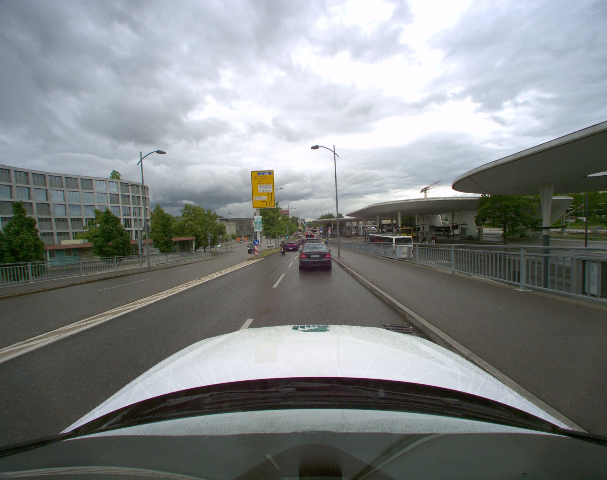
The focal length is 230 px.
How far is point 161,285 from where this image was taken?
29.5 ft

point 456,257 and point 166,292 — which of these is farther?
point 456,257

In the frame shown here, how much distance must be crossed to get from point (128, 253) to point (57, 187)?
67.6 m

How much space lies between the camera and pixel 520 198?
90.1ft

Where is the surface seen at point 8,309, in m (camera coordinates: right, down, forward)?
(-8.35, 1.95, 6.34)

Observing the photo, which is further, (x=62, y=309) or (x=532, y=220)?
(x=532, y=220)

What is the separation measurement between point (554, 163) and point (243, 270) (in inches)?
616

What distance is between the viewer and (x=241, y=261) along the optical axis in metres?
19.7

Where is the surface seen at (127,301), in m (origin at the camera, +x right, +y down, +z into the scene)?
(-5.07, 1.74, 6.38)

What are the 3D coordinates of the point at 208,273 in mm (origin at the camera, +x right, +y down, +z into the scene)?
(-5382, 1867, 12329)

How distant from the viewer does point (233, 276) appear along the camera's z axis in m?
9.86

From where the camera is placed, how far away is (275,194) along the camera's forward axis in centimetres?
2293

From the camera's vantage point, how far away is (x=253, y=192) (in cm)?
2274

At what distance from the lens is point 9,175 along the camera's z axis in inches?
2047

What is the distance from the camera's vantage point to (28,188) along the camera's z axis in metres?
54.7

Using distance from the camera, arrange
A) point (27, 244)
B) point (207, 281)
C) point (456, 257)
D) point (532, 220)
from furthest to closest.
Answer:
point (532, 220) → point (27, 244) → point (207, 281) → point (456, 257)

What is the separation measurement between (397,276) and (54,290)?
14.0 m

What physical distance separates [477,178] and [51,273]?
25.0 m

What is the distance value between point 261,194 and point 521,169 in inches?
756

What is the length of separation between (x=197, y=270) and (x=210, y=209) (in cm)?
4932

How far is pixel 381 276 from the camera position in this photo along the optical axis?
25.9 ft

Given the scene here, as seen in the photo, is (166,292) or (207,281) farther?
(207,281)

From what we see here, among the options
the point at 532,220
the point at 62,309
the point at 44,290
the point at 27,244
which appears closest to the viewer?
the point at 62,309
